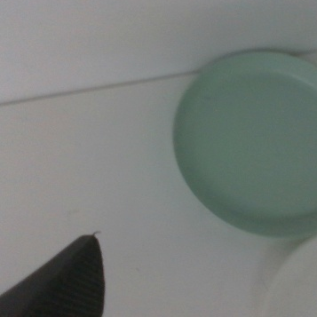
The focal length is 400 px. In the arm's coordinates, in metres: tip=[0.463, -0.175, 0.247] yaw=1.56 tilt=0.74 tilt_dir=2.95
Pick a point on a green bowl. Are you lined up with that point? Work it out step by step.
Green bowl: pixel (270, 141)
Spot straight below the gripper: (177, 294)
Gap right in the image ≈ 0.095 m
Gap up in the image ≈ 0.150 m
Image right, in the arm's axes = (cos(yaw), sin(yaw)) = (cos(1.56), sin(1.56)) = (0.011, 1.000)
Image up, in the arm's axes = (-sin(yaw), cos(yaw)) = (-1.000, 0.011)
Move = gap right × image right + gap up × image up = 0.095 × (0.011, 1.000) + 0.150 × (-1.000, 0.011) = (-0.149, 0.097) m
New position = tip + move = (0.463, -0.175) + (-0.149, 0.097) = (0.314, -0.078) m
Length of the move = √((-0.149)² + 0.097²) = 0.178 m
Lined up (within 0.02 m)? 0.178 ≥ 0.02, so no
